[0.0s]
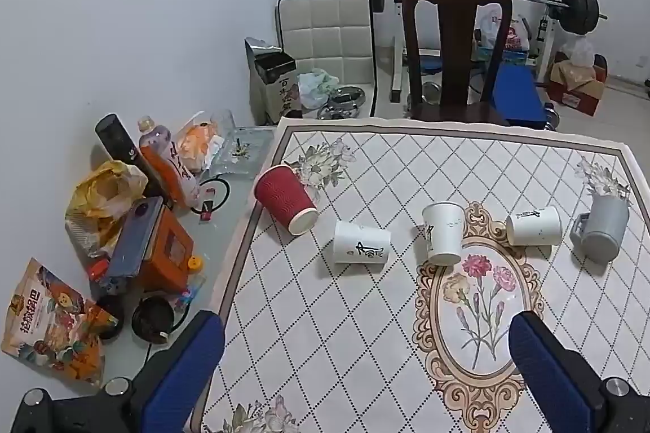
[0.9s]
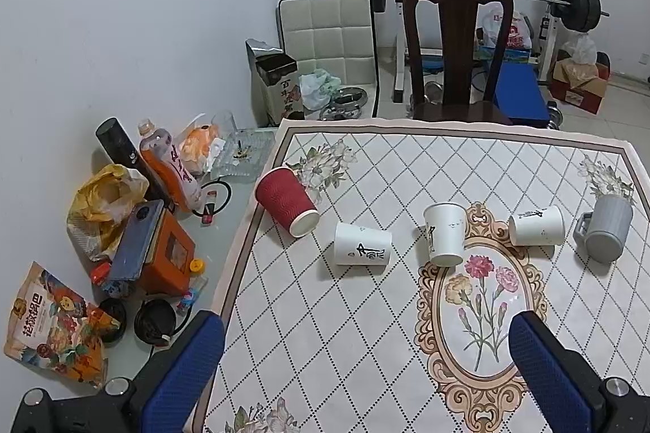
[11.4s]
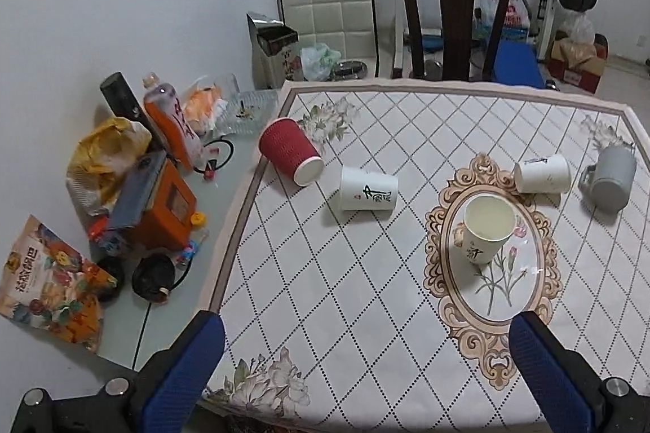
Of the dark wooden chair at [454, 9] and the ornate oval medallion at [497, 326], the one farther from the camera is the dark wooden chair.
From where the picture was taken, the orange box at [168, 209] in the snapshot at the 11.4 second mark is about 0.508 m away.
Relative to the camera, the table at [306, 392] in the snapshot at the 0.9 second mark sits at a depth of 0.448 m.
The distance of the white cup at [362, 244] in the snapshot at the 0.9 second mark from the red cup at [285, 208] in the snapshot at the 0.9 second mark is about 0.152 m.
